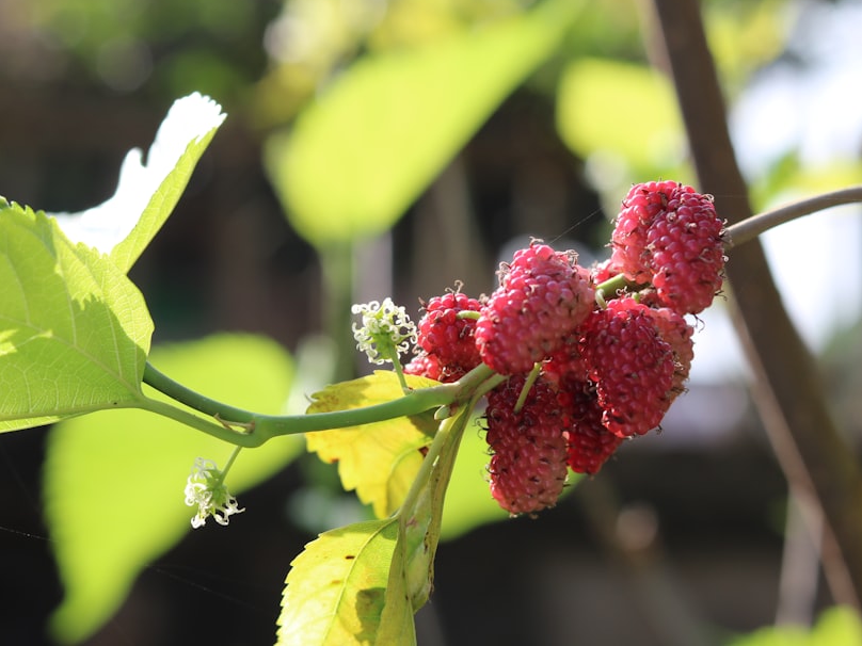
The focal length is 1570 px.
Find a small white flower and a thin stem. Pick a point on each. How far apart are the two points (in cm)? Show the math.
Small white flower: at (209, 495), depth ≈ 24.5 cm
Thin stem: at (300, 421), depth ≈ 22.8 cm
Difference in the image plane ≈ 2.0 cm
Depth difference = 24.5 - 22.8 = 1.7 cm
Total distance = sqrt(difference in the image plane^2 + depth difference^2) = sqrt(2.0^2 + 1.7^2) = 2.6 cm
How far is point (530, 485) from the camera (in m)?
0.24
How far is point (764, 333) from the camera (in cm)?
33.6
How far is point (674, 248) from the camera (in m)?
0.23
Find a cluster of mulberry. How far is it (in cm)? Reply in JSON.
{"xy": [581, 341], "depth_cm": 24.6}
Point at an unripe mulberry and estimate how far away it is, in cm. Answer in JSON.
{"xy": [525, 447], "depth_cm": 24.2}
